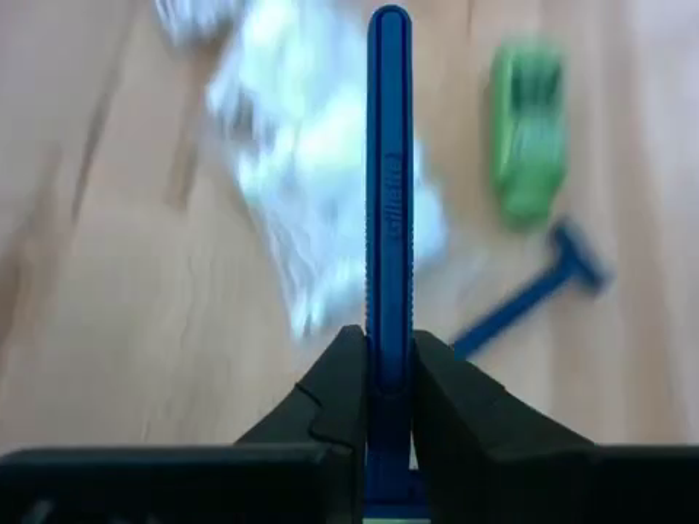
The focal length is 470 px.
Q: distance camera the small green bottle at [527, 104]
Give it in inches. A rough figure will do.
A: 9 in
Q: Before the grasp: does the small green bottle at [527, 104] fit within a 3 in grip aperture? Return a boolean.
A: true
